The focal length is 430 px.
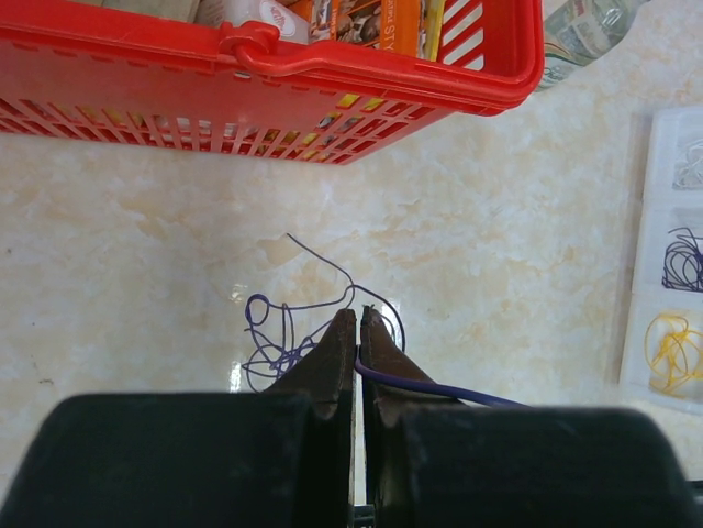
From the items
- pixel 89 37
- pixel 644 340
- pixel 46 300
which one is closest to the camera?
pixel 89 37

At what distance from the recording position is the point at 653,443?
0.104 feet

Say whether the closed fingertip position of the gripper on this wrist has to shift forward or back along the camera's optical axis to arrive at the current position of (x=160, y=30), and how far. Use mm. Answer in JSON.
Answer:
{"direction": "forward", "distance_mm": 19}

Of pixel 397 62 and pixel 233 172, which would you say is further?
pixel 233 172

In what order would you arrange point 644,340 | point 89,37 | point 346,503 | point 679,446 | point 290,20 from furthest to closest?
point 679,446, point 644,340, point 290,20, point 89,37, point 346,503

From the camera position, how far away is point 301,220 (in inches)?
16.59

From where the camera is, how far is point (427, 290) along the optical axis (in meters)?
0.458

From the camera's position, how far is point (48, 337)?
1.147 feet

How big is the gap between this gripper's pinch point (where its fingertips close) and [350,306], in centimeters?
28.3

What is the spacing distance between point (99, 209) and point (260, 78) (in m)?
0.232

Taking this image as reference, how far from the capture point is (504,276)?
0.489 meters

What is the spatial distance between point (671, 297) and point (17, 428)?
0.657 m

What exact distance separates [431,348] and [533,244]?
17.8 centimetres

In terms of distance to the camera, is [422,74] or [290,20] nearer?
[422,74]

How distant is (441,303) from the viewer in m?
0.462

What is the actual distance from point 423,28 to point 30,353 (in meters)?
0.393

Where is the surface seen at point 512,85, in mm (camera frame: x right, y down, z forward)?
(77, -89, 212)

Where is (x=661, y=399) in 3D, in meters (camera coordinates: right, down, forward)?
(0.341, 0.151, 0.474)

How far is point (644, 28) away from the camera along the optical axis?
588mm

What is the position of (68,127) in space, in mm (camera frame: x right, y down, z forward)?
(-215, -102, 316)

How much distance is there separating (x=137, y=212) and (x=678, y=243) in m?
0.599

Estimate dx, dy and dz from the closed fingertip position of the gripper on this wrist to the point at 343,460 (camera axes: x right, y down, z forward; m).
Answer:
(-0.003, 0.006, -0.094)

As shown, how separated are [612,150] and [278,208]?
441mm

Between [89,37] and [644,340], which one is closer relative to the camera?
[89,37]

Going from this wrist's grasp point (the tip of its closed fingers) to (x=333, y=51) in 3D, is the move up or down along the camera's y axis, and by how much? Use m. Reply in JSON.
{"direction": "up", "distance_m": 0.109}

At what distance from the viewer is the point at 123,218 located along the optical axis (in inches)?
14.68

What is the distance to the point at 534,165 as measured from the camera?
51.3 centimetres
